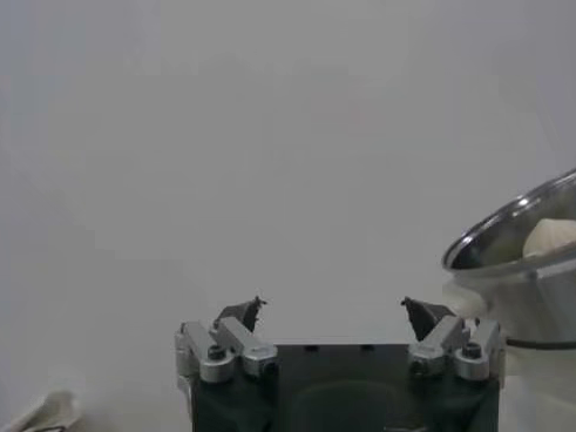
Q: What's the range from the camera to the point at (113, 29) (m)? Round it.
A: 0.61 meters.
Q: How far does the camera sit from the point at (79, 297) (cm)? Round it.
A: 65 centimeters.
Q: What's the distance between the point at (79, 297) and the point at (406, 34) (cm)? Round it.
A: 66 centimeters.
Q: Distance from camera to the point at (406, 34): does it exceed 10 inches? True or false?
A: True.
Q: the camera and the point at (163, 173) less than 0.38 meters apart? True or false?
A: False.
